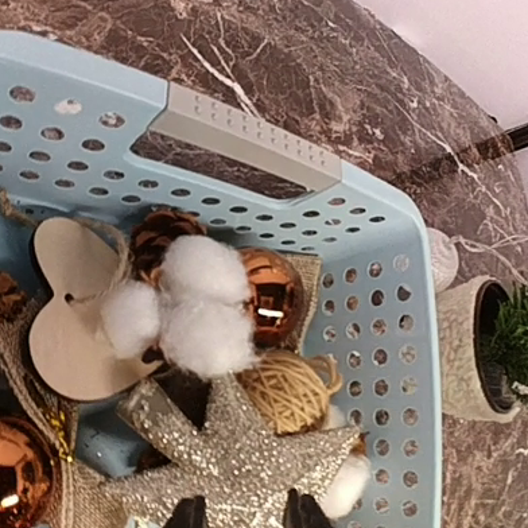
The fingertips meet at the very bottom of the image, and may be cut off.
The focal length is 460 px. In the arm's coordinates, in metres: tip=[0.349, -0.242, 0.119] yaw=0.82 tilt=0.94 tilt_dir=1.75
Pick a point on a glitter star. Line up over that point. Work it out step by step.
Glitter star: pixel (221, 470)
Where the gripper would land: (85, 460)
Offset right in the image ≈ 0.035 m
Offset up in the image ≈ 0.000 m
Image right, in the arm's axes = (cos(yaw), sin(yaw)) = (cos(0.82), sin(0.82)) = (0.682, 0.731)
Image up, in the arm's axes = (-sin(yaw), cos(yaw)) = (-0.731, 0.682)
Move = offset right · image right + offset up · image up = 0.035 · (0.682, 0.731) + 0.000 · (-0.731, 0.682) = (0.024, 0.026) m
Goal = tip + move = (0.349, -0.242) + (0.024, 0.026) = (0.373, -0.216) m
Length of the move = √(0.024² + 0.026²) = 0.035 m
Lined up already (within 0.02 m)? 0.035 ≥ 0.02, so no
